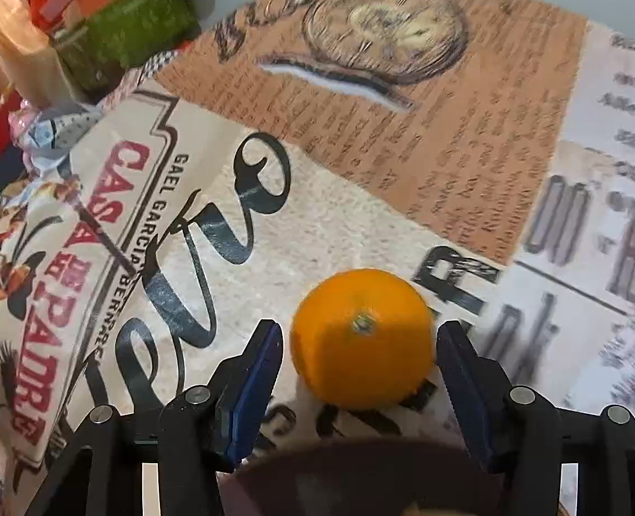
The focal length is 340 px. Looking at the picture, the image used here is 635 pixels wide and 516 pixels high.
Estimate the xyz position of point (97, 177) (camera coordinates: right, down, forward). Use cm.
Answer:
(-17.9, -6.2, 23.0)

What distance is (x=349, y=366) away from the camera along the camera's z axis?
12.8 centimetres

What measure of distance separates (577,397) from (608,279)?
0.065 m

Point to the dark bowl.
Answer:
(278,477)

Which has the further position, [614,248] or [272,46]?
[272,46]

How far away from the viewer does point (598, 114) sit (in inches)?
6.52

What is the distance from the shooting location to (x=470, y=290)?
15.7 cm

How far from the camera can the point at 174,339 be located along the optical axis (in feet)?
0.573

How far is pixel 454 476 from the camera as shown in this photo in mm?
109

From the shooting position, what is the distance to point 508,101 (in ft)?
0.621

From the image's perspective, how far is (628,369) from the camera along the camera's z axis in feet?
0.364

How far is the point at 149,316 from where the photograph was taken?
0.176 meters

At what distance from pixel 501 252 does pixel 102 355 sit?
232mm

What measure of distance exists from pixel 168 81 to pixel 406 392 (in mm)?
299

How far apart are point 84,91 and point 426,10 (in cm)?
147.7

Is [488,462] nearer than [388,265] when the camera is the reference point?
Yes

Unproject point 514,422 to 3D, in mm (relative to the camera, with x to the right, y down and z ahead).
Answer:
(45, 39, 64)

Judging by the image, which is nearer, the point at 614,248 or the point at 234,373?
the point at 234,373

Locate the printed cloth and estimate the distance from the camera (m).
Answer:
(422, 144), 0.192 m
